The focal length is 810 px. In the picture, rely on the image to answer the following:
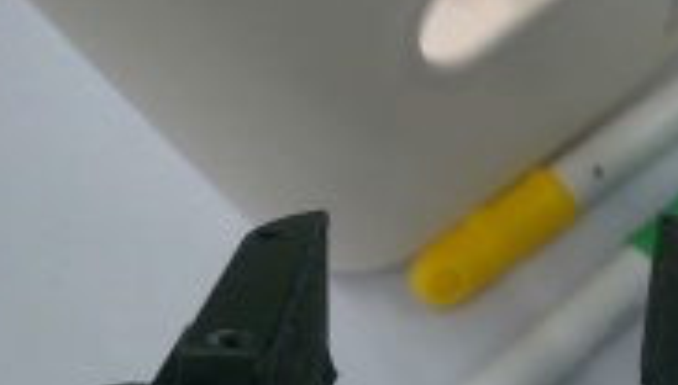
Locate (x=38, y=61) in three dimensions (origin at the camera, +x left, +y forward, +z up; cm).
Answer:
(10.2, 28.7, 4.5)

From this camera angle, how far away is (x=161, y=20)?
10.4 cm

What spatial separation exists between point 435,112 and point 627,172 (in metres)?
0.084

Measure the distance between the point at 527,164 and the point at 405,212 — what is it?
41 mm

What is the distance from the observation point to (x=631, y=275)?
7.72 inches

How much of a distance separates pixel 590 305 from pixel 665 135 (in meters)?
0.055

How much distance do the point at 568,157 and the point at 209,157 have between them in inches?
4.16

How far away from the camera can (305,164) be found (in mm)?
151

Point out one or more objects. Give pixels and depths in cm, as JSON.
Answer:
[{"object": "green marker", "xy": [572, 327], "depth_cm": 19.4}]

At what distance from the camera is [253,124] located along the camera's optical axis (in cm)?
13.3

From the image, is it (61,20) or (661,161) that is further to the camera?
(661,161)

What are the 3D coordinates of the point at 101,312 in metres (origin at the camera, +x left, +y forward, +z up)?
(0.069, 0.242, -0.036)

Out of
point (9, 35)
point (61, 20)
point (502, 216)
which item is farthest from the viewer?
point (9, 35)

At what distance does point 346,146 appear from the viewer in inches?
5.87

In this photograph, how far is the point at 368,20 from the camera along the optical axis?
11.9 centimetres

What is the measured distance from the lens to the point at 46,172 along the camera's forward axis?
0.267 meters

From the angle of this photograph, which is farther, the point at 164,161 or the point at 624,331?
the point at 164,161

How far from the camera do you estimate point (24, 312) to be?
0.249 m
